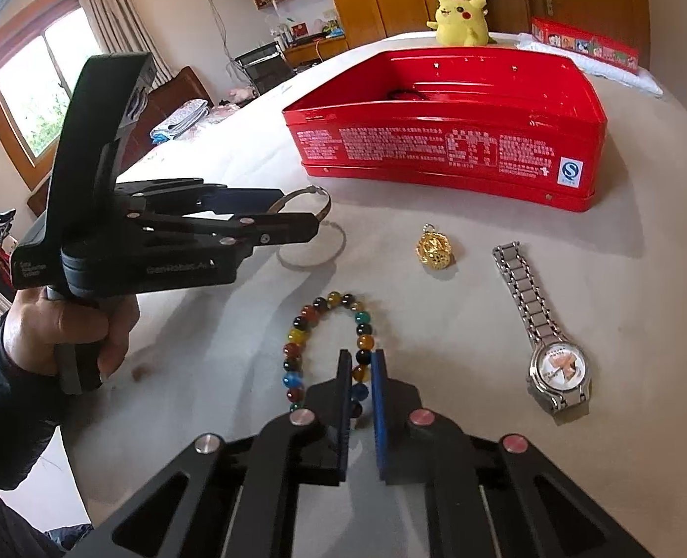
Q: What's the distance from my viewpoint to the spot at pixel 609,225? Answer in m. Just the number.
A: 0.139
Q: Can you tell if the spot at pixel 208,53 is closer to the camera than the spot at pixel 435,133? (Y/N)
A: N
Q: Depth estimate for the spot at pixel 213,358, please. Answer in m. Just the number.
A: 0.167
Q: Given 0.05 m, is the spot at pixel 394,452 nearer the camera than that? (Y/N)
A: N
